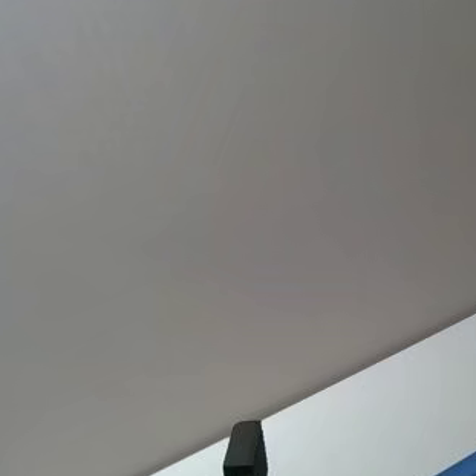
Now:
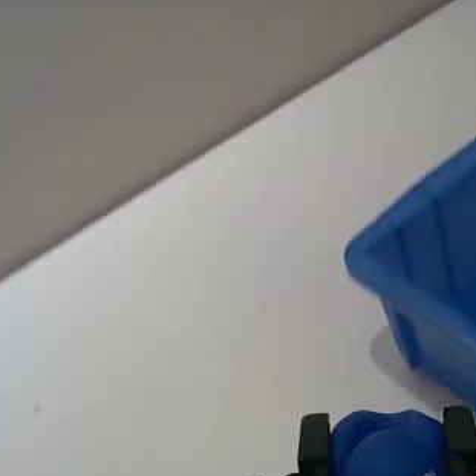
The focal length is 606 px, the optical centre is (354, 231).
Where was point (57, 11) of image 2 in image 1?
[200, 289]
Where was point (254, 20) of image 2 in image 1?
[352, 296]
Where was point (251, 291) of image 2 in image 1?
out of view
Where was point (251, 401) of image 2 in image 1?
out of view
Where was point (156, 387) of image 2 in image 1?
out of view
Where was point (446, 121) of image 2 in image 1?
out of view
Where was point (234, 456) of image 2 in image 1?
out of view
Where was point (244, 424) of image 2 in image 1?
out of view
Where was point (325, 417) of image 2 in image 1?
out of view
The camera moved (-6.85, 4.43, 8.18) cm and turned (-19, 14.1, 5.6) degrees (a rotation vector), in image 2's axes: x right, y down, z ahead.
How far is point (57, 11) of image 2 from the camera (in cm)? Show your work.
Match in image 1: (200, 289)
Lens distortion: small
With the camera's turn undone = (200, 289) rotated by (19, -14.1, -5.6) degrees = (18, 105)
Parallax in y = 105 − 11 = 94 px
Pixels from centre = 105 − 231 = -126 px
Depth = (focal length × move down − pixels from centre × move ahead) / parallax = (606 × 4.43 − (-126) × 8.18) / 94 = (2684.58 − (-1030.68)) / 94 = 3715.26 / 94 = 39.5 cm
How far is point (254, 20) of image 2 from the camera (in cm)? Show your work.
Match in image 1: (352, 296)
Lens distortion: small
With the camera's turn undone = (352, 296) rotated by (19, -14.1, -5.6) degrees = (193, 98)
Parallax in y = 98 − 20 = 78 px
Pixels from centre = 98 − 231 = -133 px
Depth = (focal length × move down − pixels from centre × move ahead) / parallax = (606 × 4.43 − (-133) × 8.18) / 78 = (2684.58 − (-1087.94)) / 78 = 3772.52 / 78 = 48.4 cm
